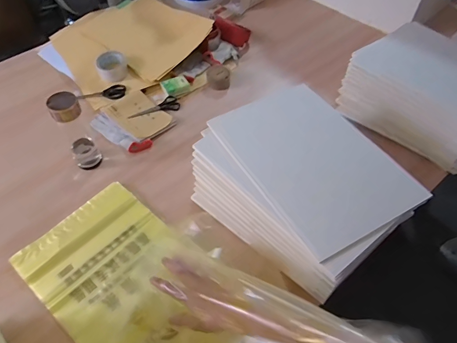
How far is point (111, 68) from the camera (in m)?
0.993
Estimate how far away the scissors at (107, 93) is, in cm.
99.6
